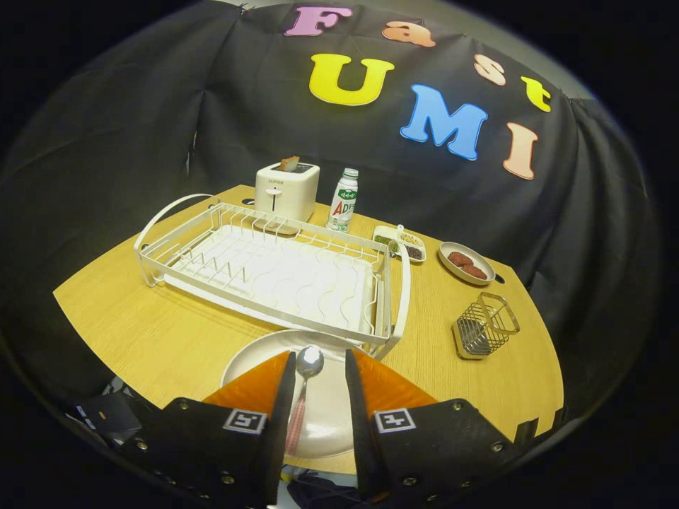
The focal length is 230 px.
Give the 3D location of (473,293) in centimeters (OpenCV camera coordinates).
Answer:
(33.8, 10.6, 50.5)

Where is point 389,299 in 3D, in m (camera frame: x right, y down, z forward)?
(0.066, 0.067, 0.296)

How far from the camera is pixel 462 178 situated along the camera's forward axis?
78.9 centimetres

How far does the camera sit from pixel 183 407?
2.12 inches

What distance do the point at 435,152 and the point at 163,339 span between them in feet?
3.291

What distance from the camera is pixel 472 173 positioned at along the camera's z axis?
770 millimetres

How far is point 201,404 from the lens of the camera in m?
0.060

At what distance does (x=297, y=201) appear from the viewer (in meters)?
0.486

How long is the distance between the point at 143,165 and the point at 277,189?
2.068 ft

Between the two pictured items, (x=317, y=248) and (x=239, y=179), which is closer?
(x=317, y=248)

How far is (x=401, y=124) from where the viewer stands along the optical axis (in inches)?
28.57

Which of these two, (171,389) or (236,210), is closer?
(171,389)

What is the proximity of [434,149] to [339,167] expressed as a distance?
1.259 ft

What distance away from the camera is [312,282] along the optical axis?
1.311 feet

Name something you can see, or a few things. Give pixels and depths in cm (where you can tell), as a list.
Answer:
- plate (263, 353): 24.2 cm
- spoon (307, 371)

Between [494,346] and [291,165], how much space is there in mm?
623

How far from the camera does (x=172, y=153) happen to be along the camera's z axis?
0.672 meters

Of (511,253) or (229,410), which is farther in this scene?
(511,253)
